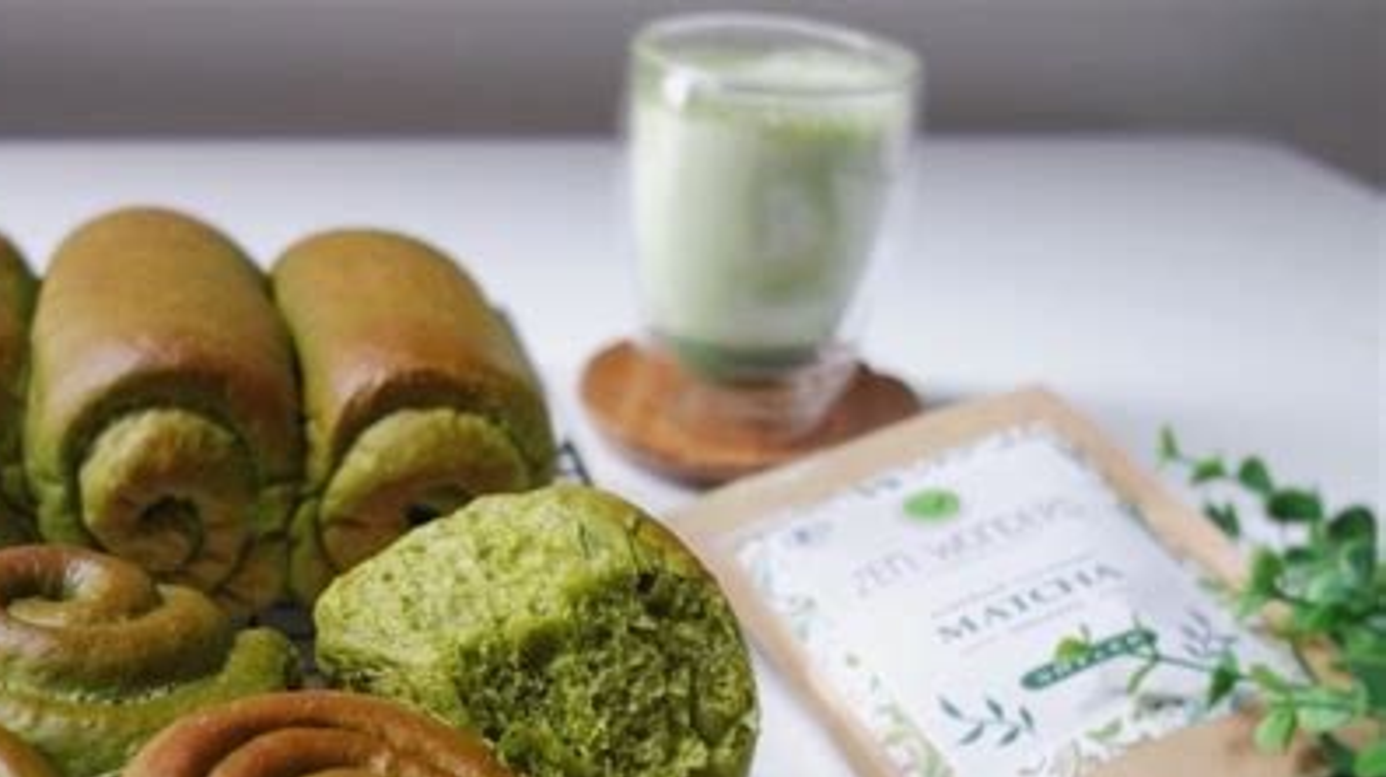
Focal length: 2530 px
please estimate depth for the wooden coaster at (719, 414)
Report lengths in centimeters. 71.3 centimeters
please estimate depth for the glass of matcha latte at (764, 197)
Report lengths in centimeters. 67.1 centimeters
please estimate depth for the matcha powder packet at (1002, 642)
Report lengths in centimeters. 57.7 centimeters
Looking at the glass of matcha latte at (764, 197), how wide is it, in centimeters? 7.0 centimeters
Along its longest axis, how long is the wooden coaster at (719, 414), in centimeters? 9.4 centimeters
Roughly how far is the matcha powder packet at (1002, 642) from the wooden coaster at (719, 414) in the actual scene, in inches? 6.3 inches
